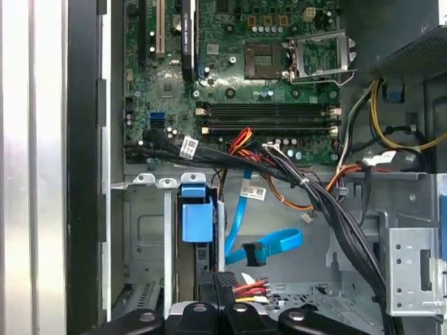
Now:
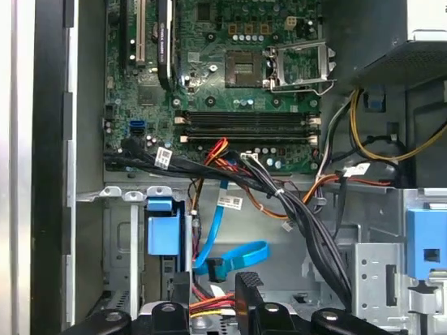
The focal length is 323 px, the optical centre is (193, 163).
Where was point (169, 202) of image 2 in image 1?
[203, 189]
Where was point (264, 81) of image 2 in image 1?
[284, 73]
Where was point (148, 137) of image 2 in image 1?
[169, 129]
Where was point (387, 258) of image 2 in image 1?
[421, 243]
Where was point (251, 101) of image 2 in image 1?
[271, 93]
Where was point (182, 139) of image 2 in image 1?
[203, 130]
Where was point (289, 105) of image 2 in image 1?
[308, 96]
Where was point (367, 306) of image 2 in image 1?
[401, 291]
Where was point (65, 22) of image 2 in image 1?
[98, 10]
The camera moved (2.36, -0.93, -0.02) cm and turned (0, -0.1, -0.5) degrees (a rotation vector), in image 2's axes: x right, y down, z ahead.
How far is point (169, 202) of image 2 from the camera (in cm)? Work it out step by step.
Match in image 1: (203, 189)
Lens distortion: small
Corrected for the turn = (203, 189) rotated by (0, 0.1, 0.5) degrees = (203, 189)
Shift in x = 203 - 169 = 34 px
Pixels from centre = 203 - 193 = 10 px
Depth = (focal length * move right - pixels from centre * move ahead) / shift = (323 * 2.36 - 10 * (-0.02)) / 34 = (762.28 - (-0.2)) / 34 = 762.48 / 34 = 22.4 cm
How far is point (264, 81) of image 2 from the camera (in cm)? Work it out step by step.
Match in image 1: (284, 73)
Lens distortion: small
Corrected for the turn = (284, 73) rotated by (0, 0.1, 0.5) degrees = (285, 74)
Shift in x = 285 - 264 = 21 px
Pixels from centre = 285 - 193 = 92 px
Depth = (focal length * move right - pixels from centre * move ahead) / shift = (323 * 2.36 - 92 * (-0.02)) / 21 = (762.28 - (-1.84)) / 21 = 764.12 / 21 = 36.4 cm
